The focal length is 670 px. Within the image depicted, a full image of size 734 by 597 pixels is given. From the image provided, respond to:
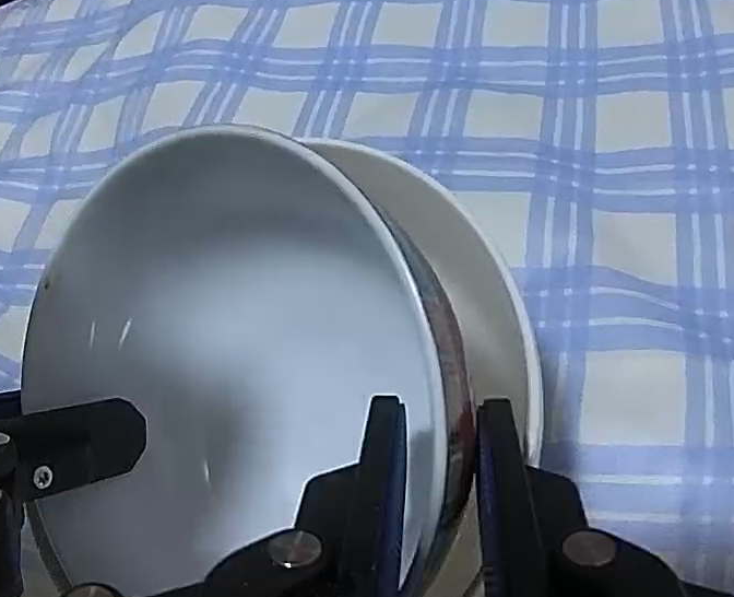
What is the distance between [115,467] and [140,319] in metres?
0.037

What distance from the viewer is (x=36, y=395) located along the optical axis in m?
0.151

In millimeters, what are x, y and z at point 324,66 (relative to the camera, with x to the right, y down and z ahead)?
(-20, -102, 286)

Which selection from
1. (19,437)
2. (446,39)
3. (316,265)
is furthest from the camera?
(446,39)

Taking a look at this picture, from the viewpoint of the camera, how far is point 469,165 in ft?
0.779

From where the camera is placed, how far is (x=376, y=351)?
0.152 meters

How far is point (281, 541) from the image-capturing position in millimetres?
82

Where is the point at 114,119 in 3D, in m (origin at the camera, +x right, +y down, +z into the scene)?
(-0.128, -0.086, 0.311)

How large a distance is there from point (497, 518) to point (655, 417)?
4.02 inches

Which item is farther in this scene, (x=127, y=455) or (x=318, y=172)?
(x=127, y=455)

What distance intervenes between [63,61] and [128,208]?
277 mm

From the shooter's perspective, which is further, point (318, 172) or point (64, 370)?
point (64, 370)

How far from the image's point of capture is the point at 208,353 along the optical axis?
168 mm

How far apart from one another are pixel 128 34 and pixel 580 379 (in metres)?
0.305

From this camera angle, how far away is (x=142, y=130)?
29.7 cm

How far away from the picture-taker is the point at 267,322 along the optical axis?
16.4 centimetres

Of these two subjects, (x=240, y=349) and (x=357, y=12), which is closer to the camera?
(x=240, y=349)

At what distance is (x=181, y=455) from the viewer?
0.168 metres

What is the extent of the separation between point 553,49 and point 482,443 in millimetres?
205

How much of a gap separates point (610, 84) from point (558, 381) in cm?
12.6

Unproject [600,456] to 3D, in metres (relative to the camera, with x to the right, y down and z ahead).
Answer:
(0.061, 0.043, 0.170)

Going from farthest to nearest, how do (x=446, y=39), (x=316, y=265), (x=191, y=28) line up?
1. (x=191, y=28)
2. (x=446, y=39)
3. (x=316, y=265)

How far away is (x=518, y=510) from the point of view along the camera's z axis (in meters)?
0.089
